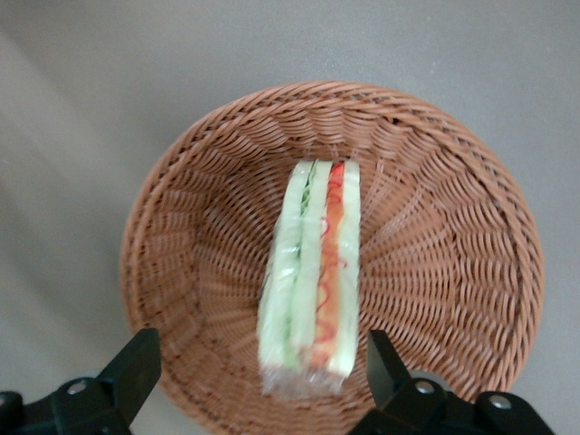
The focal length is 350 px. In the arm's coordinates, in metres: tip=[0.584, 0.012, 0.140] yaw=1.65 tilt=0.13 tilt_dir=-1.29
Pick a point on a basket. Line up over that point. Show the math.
Basket: at (435, 236)
Going straight down, the gripper lands at: (274, 315)
Gap right in the image ≈ 0.107 m
Gap up in the image ≈ 0.019 m
Image right, in the arm's axes = (cos(yaw), sin(yaw)) = (cos(1.65), sin(1.65)) = (-0.079, 0.997)
Image up, in the arm's axes = (-sin(yaw), cos(yaw)) = (-0.997, -0.079)
Move = gap right · image right + gap up · image up = 0.107 · (-0.079, 0.997) + 0.019 · (-0.997, -0.079) = (-0.027, 0.105) m
Goal = tip + move = (0.584, 0.012) + (-0.027, 0.105) = (0.557, 0.117) m
Distance to move = √((-0.027)² + 0.105²) = 0.108 m
Lined up before moving (within 0.02 m)? 0.108 ≥ 0.02, so no
